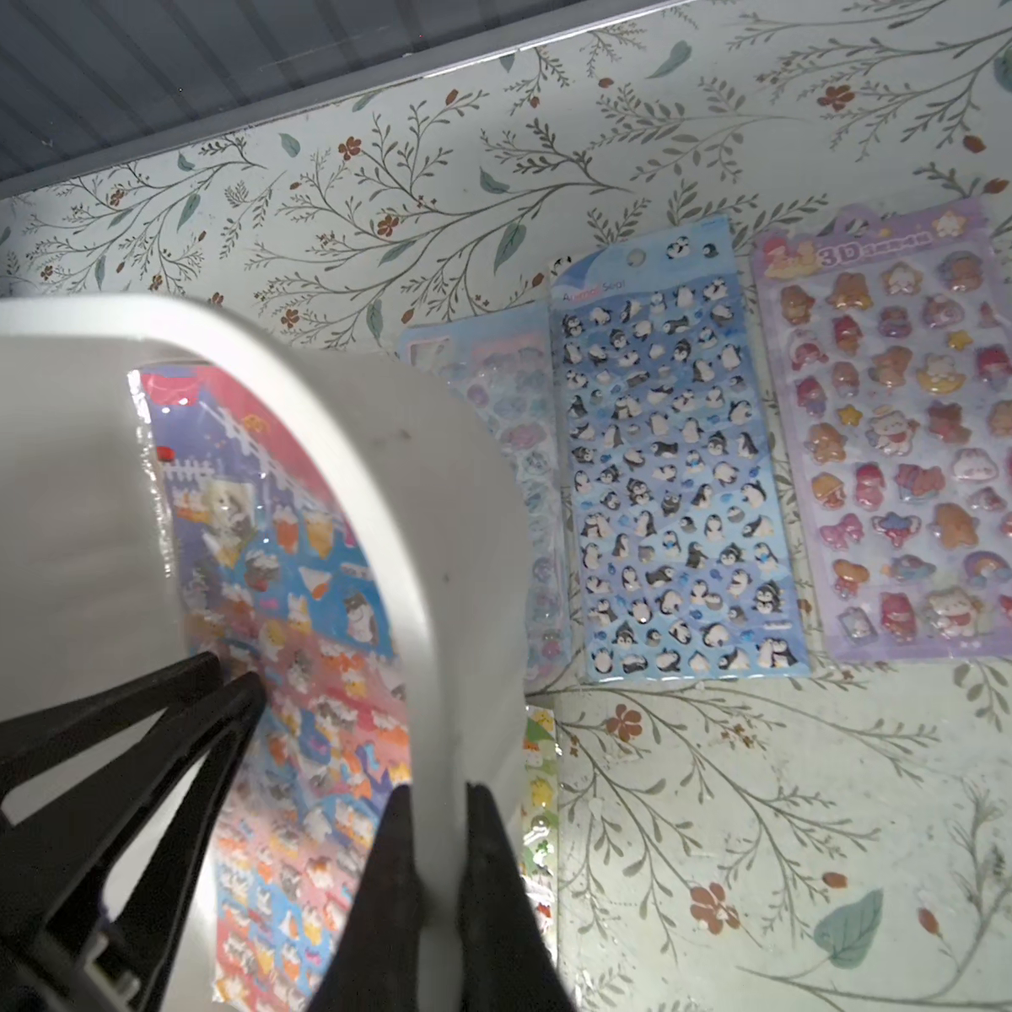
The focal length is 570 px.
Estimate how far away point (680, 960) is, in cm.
24.5
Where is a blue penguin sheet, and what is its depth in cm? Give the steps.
Position in the image: (690, 602)
Opposite edges: (626, 242), (699, 677)
Size in pixels = sqrt((699 - 626)^2 + (677 - 242)^2) = 441 px
Actual size ≈ 21.8 cm
Depth = focal length * actual size / size in pixels = 570 * 21.8 / 441 = 28.2 cm
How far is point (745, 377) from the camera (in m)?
0.28
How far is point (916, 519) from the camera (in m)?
0.25
